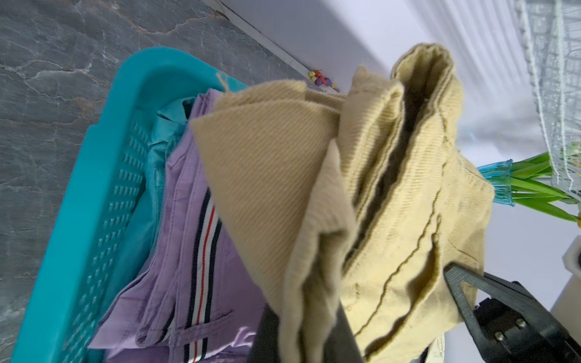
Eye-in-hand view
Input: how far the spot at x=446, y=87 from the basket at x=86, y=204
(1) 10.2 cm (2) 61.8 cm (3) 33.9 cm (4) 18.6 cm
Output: 4
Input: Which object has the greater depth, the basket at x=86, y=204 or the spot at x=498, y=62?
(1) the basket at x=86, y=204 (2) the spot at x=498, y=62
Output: 2
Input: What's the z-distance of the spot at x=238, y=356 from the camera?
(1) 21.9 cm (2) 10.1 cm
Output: 1
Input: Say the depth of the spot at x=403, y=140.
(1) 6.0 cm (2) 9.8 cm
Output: 2
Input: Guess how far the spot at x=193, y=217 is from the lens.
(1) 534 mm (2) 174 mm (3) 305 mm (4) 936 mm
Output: 2
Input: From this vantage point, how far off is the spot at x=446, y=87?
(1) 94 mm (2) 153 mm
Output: 1
